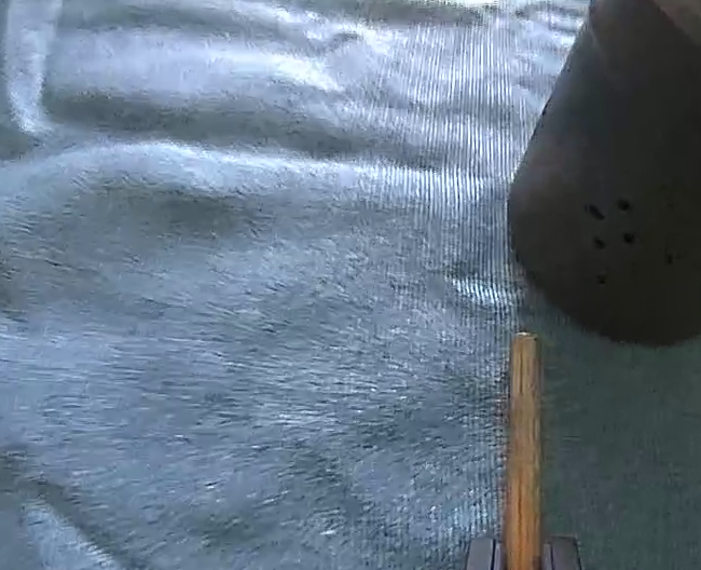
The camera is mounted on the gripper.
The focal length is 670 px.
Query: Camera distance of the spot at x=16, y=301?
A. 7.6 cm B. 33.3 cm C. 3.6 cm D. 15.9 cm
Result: D
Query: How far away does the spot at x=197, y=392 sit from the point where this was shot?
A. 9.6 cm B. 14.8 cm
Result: B
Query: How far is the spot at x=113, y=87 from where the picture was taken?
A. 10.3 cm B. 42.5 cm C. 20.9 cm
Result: C
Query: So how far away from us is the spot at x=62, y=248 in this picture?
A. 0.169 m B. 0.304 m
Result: A
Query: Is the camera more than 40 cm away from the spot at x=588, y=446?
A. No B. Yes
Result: A
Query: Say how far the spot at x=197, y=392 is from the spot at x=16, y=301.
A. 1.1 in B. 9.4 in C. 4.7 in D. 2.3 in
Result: D
